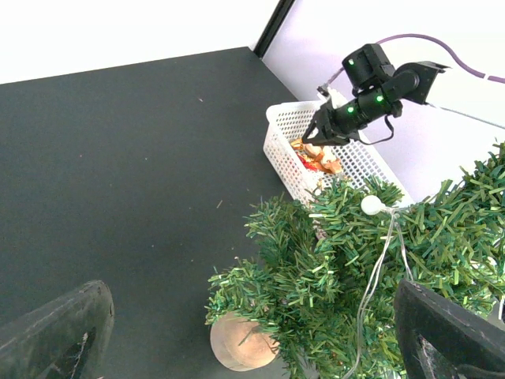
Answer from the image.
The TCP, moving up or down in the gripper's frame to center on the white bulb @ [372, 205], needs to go 4.2 centimeters down.
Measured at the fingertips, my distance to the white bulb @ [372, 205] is 17.3 centimeters.
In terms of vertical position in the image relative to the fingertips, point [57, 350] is further down.
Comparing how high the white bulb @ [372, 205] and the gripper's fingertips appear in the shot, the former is higher.
